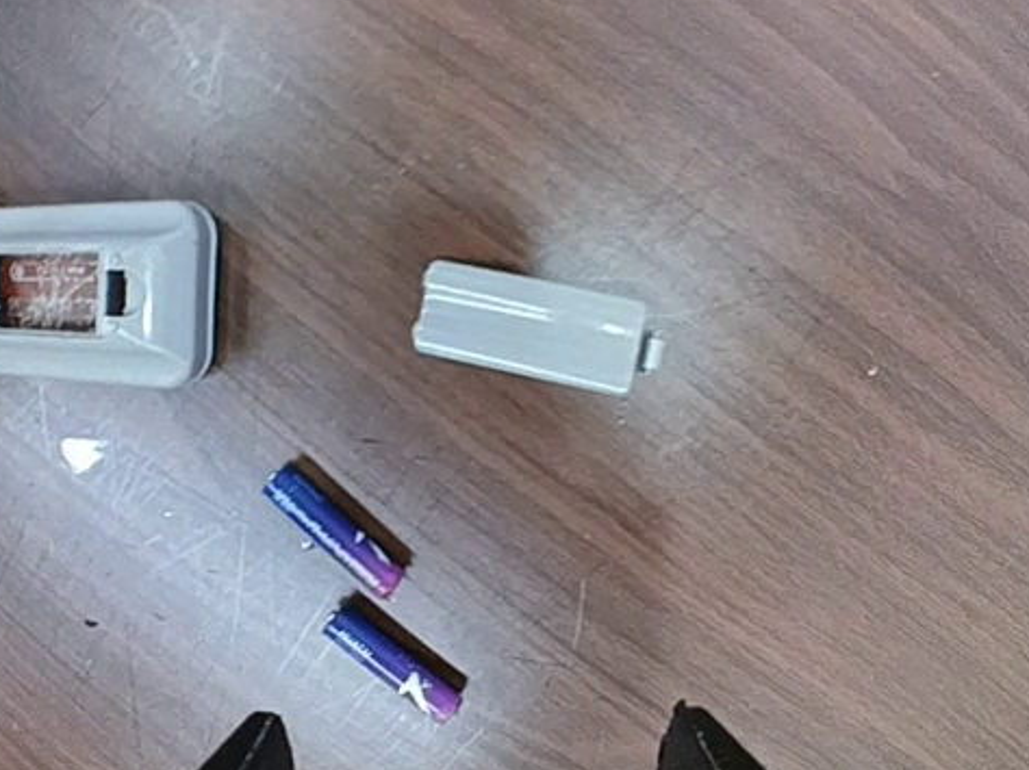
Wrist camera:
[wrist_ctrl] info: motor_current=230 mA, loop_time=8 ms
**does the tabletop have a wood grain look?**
yes, it's brown with a wood grain pattern.

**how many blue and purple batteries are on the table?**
two

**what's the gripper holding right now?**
nothing

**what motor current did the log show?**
230 mA

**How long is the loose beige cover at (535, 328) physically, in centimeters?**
6.3 cm.

